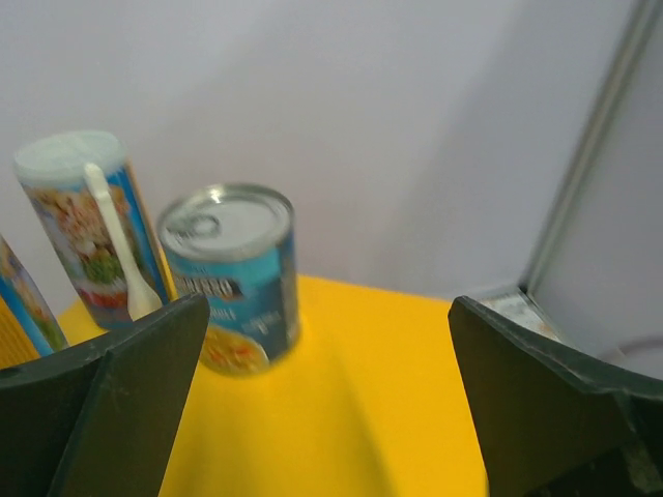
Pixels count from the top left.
### Sweeping across the picture rightward, which of the blue-labelled can at (226, 237) or the pale-lidded can at (49, 166) gets touched first? Return JSON.
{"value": "the pale-lidded can"}

### Which way does the pale-lidded can at (49, 166) slide in the picture if it's pulled away from the blue-labelled can at (226, 237), right or left? Return JSON.
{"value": "left"}

